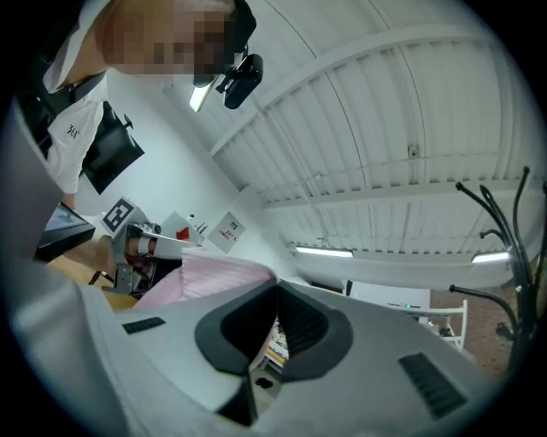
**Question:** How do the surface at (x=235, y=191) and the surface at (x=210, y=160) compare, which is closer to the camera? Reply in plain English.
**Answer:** Of the surface at (x=235, y=191) and the surface at (x=210, y=160), the shallower in depth is the surface at (x=210, y=160).

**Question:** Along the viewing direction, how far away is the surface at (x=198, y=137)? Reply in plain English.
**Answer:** The scene depth at the surface at (x=198, y=137) is 1.93 metres.

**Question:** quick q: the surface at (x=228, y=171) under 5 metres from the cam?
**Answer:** Yes.

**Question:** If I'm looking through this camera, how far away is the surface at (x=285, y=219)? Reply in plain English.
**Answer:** In camera coordinates, the surface at (x=285, y=219) has a depth of 2.90 metres.

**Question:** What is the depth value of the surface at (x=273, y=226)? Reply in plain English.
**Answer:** As far as I can tell, the surface at (x=273, y=226) is 3.22 metres from the camera.

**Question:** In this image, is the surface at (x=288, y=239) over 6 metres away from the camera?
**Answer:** No.

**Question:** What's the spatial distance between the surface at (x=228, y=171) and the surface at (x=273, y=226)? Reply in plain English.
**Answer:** As the crow flies, the surface at (x=228, y=171) to the surface at (x=273, y=226) is 1.67 metres.

